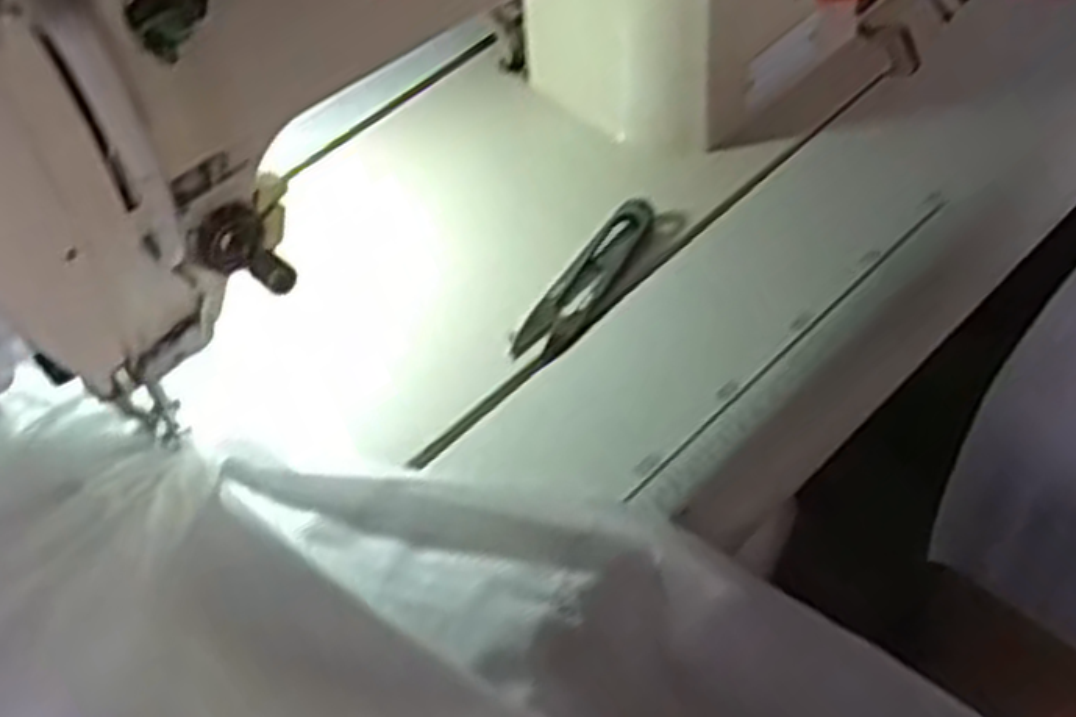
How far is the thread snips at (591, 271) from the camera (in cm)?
53.7
